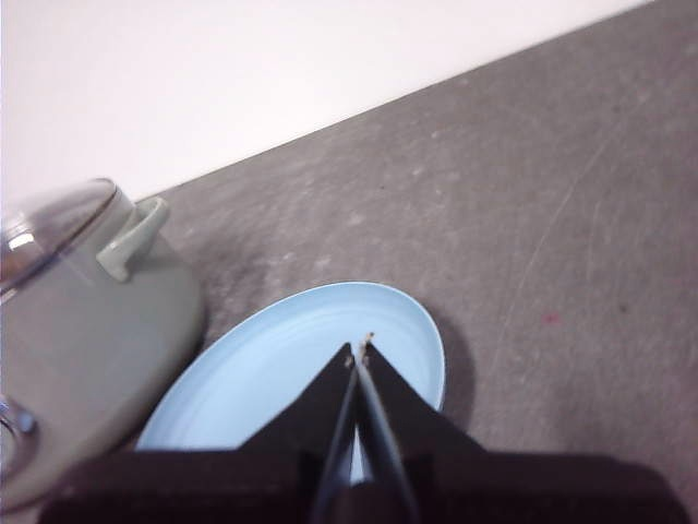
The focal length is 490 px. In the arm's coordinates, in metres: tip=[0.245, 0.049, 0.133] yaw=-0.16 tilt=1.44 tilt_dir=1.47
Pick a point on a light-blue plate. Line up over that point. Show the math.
Light-blue plate: at (265, 360)
Going straight down, the gripper lands: below the image
Gap right in the image ≈ -0.122 m
Gap up in the image ≈ 0.172 m
Image right, in the arm's axes = (cos(yaw), sin(yaw)) = (cos(-0.16), sin(-0.16)) = (0.987, -0.159)
Image up, in the arm's axes = (-sin(yaw), cos(yaw)) = (0.159, 0.987)
Move = gap right × image right + gap up × image up = -0.122 × (0.987, -0.159) + 0.172 × (0.159, 0.987) = (-0.093, 0.189) m
New position = tip + move = (0.245, 0.049) + (-0.093, 0.189) = (0.152, 0.238) m
Distance to move = √((-0.093)² + 0.189²) = 0.211 m
Lined up already (within 0.02 m)? 0.211 ≥ 0.02, so no
